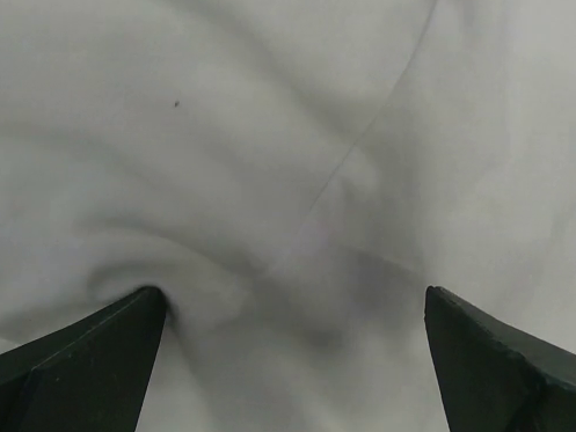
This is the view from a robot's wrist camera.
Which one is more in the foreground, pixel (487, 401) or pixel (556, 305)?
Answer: Pixel (487, 401).
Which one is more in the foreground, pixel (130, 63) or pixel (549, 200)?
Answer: Pixel (130, 63).
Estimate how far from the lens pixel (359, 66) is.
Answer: About 13.9 cm.
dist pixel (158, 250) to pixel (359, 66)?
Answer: About 8.6 cm.
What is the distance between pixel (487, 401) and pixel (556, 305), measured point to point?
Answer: About 10.0 cm.
